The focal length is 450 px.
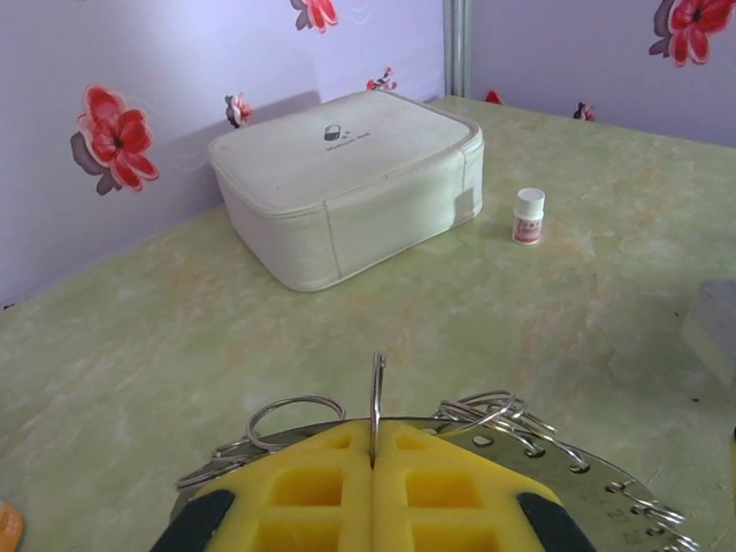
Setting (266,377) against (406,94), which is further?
(406,94)

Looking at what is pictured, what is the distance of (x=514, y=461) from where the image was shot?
0.104 m

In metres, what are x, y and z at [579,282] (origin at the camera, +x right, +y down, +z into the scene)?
(0.189, 0.006, 0.404)

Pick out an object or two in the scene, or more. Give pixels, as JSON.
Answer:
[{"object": "keyring", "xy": [483, 408]}]

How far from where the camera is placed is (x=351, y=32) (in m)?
0.669

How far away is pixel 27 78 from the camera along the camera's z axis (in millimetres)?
437

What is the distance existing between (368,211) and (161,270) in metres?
0.247

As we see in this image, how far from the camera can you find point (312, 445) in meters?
0.079

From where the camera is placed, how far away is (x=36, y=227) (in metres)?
0.489

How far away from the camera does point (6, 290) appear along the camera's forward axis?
49.2cm

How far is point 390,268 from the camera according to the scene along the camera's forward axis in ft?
1.480

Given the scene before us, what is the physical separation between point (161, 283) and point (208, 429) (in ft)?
0.683

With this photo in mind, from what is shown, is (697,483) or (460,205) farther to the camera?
(460,205)

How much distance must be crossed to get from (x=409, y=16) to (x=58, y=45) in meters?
0.512

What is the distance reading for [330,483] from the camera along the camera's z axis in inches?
2.82

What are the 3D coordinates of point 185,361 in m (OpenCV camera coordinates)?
(-0.155, 0.073, 0.383)

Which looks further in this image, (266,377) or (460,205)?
(460,205)

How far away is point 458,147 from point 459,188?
41 millimetres
